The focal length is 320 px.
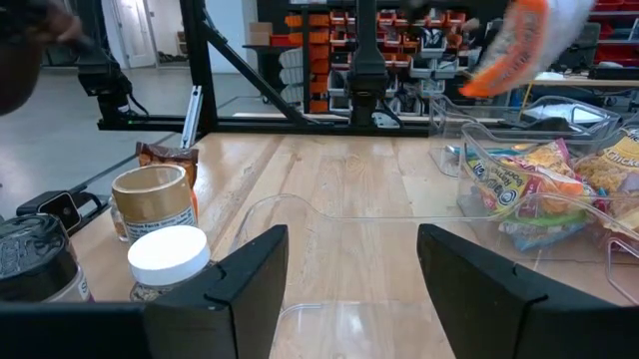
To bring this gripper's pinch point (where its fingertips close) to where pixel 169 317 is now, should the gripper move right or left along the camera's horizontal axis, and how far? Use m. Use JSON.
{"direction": "left", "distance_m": 0.029}

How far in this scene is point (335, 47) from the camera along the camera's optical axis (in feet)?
8.110

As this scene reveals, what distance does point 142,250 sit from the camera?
0.195 m

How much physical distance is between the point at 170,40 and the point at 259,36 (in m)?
2.042

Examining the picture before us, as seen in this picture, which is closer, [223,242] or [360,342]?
[360,342]

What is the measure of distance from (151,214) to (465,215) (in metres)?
0.373

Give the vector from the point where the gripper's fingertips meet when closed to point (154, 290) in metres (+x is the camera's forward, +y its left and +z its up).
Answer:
(0.075, 0.105, -0.044)

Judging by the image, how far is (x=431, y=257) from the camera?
95 mm

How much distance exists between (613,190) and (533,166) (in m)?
0.078

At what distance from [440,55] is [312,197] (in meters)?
2.846

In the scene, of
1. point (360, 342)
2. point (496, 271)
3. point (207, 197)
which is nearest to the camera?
point (496, 271)

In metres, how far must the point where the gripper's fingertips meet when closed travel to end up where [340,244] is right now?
0.276

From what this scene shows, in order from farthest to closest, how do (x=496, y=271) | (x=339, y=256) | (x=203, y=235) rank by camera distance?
(x=339, y=256) → (x=203, y=235) → (x=496, y=271)

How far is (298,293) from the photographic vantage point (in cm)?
31.0

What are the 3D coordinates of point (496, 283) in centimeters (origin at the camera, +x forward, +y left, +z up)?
(6.5, -3.6, -2.1)

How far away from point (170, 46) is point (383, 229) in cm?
512.4

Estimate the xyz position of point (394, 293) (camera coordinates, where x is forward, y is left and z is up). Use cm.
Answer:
(31.0, -7.2, -10.8)

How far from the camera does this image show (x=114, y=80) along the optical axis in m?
0.729

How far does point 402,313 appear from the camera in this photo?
0.942ft

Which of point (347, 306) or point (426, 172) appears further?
point (426, 172)

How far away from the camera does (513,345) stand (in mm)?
61

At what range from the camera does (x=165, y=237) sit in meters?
0.207

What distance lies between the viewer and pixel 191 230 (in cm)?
21.6

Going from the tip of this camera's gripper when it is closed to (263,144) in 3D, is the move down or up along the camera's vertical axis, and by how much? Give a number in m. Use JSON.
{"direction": "up", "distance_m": 0.100}

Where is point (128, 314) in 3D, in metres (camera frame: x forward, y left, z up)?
(0.034, 0.020, -0.014)

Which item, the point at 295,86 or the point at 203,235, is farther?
the point at 295,86

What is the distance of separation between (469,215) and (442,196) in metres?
0.063
